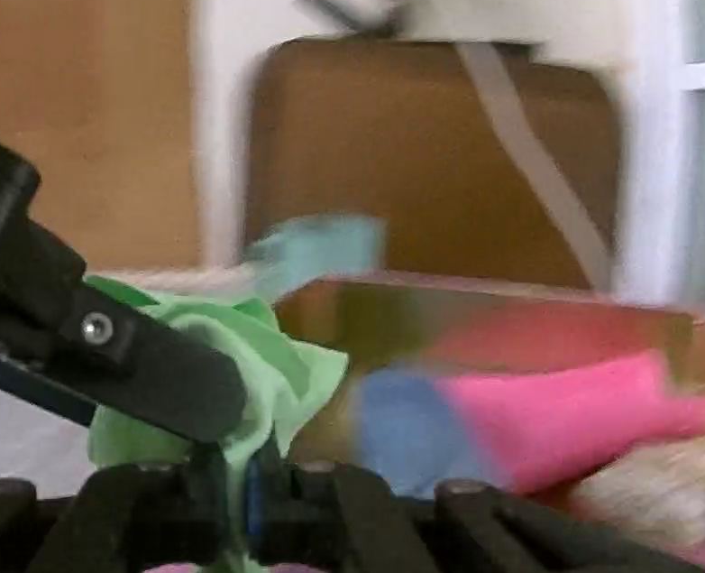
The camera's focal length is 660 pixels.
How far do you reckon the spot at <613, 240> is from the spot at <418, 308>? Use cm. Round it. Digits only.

26

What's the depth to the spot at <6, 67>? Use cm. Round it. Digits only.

50

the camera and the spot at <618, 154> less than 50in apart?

Yes

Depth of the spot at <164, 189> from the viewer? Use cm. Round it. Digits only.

57

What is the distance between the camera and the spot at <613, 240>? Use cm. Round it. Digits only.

64

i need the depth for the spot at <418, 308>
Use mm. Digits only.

495

